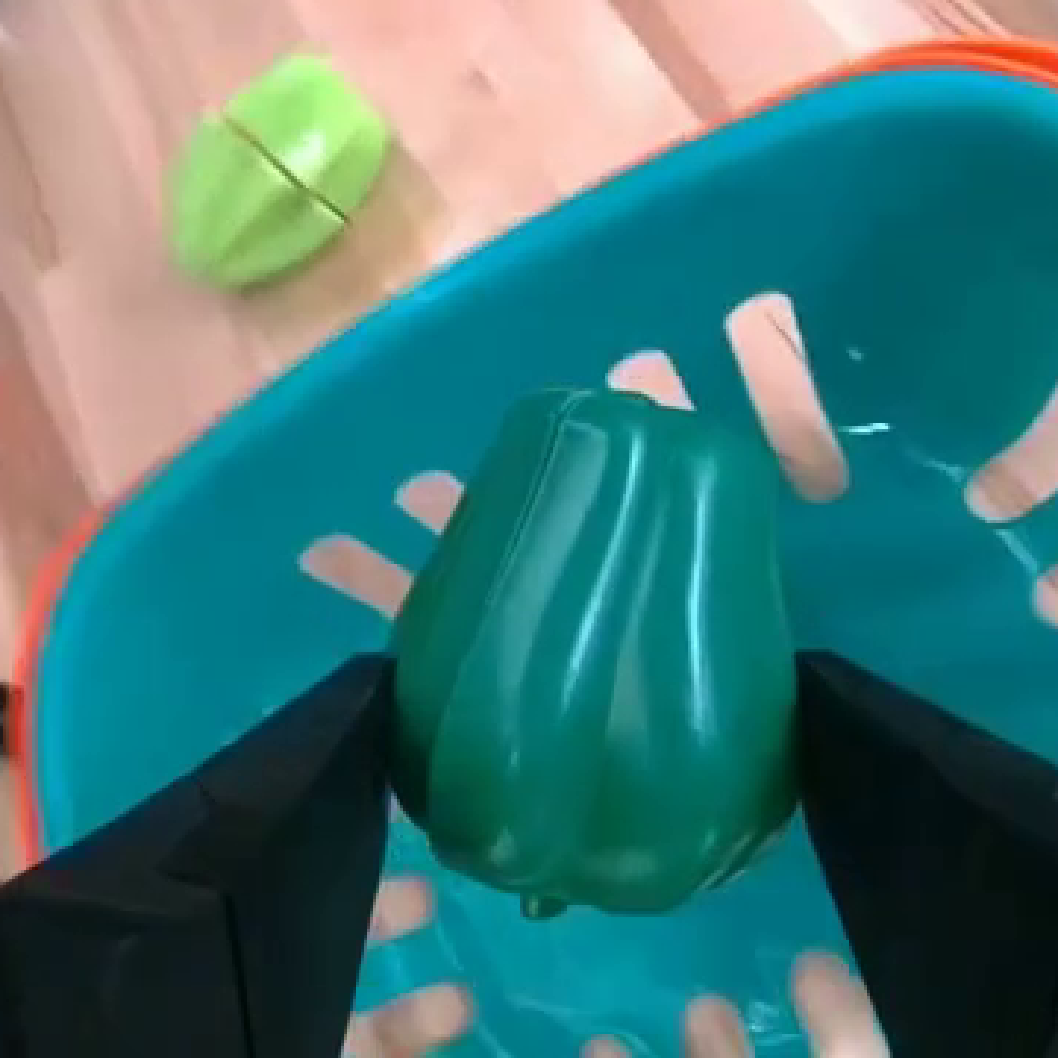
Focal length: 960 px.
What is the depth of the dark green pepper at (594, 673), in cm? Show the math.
Real size ~ 5.3 cm
Endpoints: (588, 388), (599, 908)
Apparent size = sqrt((599 - 588)**2 + (908 - 388)**2) = 520 px
Distance from the camera = focal length * real size / apparent size = 960 * 5.3 / 520 = 9.8 cm
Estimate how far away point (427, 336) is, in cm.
16.6
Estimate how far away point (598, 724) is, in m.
0.091
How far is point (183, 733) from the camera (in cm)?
20.4
